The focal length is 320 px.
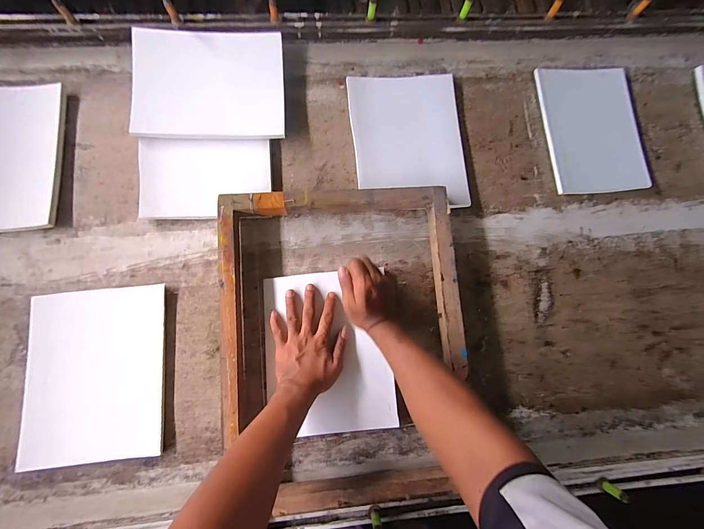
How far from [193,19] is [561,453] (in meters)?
1.019

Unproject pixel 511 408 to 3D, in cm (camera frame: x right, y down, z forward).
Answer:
(28.1, 25.3, 56.7)

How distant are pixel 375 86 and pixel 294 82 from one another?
157mm

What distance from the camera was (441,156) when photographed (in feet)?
2.053

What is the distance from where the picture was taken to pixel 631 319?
602 millimetres

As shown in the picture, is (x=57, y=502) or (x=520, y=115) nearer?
(x=57, y=502)

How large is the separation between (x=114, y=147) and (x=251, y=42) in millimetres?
317

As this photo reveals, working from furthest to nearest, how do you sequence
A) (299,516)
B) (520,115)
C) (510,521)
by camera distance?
(520,115)
(299,516)
(510,521)

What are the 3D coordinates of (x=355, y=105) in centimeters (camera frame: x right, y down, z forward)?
(0.7, -30.6, 62.3)

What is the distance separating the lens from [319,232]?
1.971 ft

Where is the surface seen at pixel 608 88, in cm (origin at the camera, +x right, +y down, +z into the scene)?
(52.2, -35.7, 65.7)

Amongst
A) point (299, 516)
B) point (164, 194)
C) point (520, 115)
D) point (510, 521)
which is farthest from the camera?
point (520, 115)

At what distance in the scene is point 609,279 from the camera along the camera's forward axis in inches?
24.00

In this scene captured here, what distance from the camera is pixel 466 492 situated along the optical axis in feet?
1.107

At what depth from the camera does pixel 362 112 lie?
0.622 m

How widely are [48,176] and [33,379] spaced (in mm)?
334

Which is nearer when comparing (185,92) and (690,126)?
(185,92)

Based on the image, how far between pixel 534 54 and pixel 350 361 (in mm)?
724

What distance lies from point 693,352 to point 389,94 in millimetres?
740

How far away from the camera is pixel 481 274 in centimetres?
60.7

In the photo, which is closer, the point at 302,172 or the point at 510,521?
the point at 510,521

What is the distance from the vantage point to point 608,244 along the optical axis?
619 millimetres

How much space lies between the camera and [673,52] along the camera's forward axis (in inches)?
26.95
